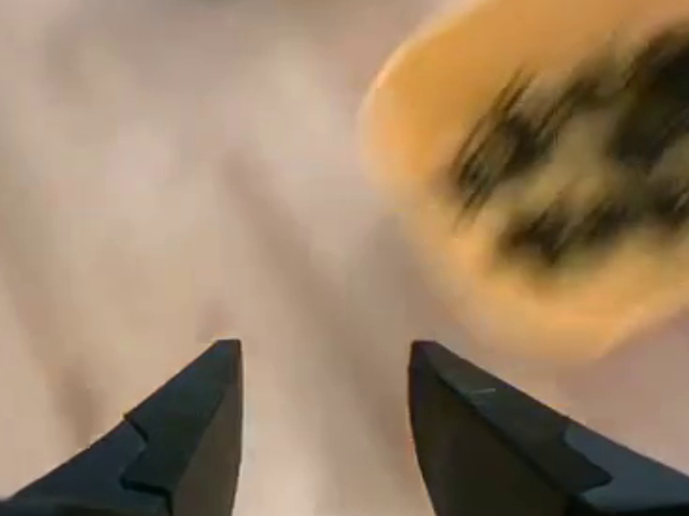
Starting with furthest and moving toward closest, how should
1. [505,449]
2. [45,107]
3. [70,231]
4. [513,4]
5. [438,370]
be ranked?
1. [45,107]
2. [70,231]
3. [513,4]
4. [438,370]
5. [505,449]

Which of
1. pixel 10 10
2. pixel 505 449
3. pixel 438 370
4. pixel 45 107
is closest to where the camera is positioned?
pixel 505 449

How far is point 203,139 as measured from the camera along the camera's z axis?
26.8 cm

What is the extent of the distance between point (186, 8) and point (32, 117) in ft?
0.307

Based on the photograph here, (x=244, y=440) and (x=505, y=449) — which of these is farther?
(x=244, y=440)

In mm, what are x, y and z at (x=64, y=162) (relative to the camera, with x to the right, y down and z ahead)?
(-133, -46, 281)

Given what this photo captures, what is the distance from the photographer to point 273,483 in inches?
8.71

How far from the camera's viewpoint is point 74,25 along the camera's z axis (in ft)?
0.995

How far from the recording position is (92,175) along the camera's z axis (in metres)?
0.275

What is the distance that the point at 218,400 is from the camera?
0.079 metres

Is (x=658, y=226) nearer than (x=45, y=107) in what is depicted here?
Yes

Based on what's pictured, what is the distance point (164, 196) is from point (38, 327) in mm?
81

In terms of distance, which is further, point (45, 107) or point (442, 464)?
point (45, 107)

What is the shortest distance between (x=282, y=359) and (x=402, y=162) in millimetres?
88

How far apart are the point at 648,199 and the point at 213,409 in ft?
0.617

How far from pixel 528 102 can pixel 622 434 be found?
0.121m

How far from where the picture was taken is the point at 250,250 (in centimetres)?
24.8

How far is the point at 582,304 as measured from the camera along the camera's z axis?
210 mm

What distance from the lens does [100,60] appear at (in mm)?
293

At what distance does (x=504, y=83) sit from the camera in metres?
0.226

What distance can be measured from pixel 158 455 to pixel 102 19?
0.294 meters

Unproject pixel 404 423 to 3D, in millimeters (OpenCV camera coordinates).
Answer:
(21, 59, 218)

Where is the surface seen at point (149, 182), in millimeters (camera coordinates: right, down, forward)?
(-88, -34, 268)
